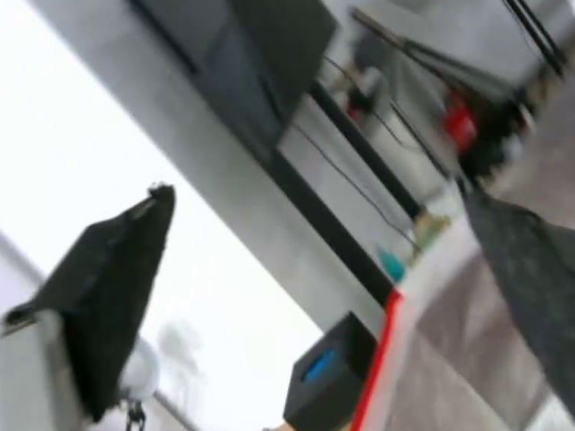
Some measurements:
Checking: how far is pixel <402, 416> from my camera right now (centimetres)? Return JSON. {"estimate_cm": 27}
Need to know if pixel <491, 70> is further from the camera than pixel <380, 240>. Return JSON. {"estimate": true}
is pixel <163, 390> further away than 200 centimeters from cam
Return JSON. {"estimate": false}
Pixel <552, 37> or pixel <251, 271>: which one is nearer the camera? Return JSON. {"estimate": "pixel <251, 271>"}
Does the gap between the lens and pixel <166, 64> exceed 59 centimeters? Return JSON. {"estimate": true}
